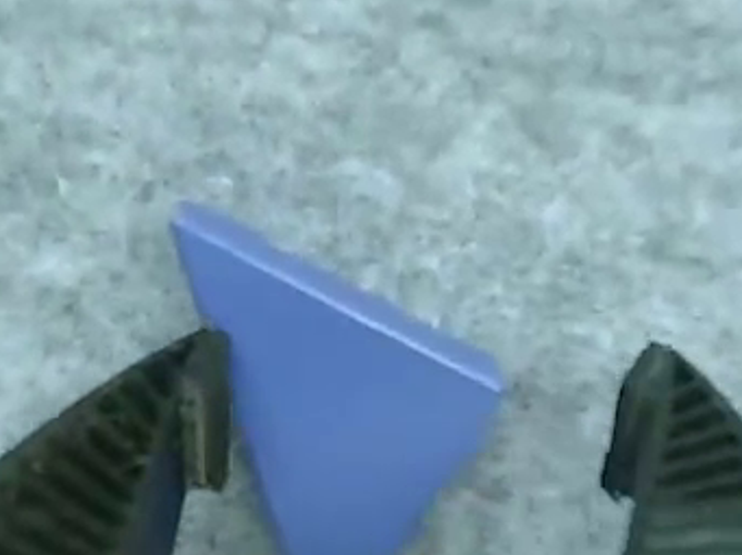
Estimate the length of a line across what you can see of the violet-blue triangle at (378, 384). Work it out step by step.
Actual size ≈ 3.1 cm
Opposite edges: (240, 431), (479, 350)
Size in the image = √((479 − 240)² + (431 − 350)²) = 252 px
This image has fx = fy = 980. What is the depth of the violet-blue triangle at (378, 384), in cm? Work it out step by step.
Depth = focal length × actual size / size in the image = 980 × 3.1 / 252 = 12.1 cm
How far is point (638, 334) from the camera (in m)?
0.131
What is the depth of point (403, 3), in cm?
12.0
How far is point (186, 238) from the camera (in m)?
0.121
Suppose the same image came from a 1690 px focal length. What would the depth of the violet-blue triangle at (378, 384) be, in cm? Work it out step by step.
Depth = focal length × actual size / size in the image = 1690 × 3.1 / 252 = 20.8 cm
